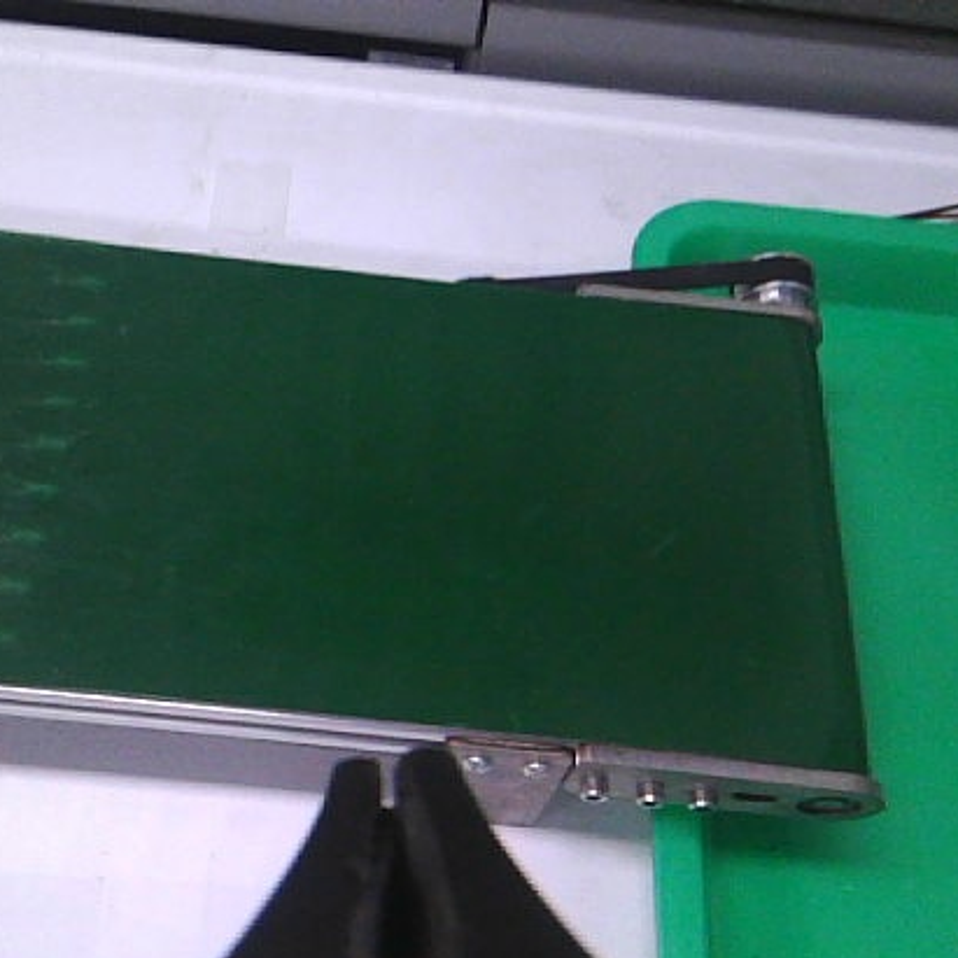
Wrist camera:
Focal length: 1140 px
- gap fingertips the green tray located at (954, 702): 32.6 centimetres.
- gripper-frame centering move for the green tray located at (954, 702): Right: 18.3 centimetres, then down: 11.6 centimetres.
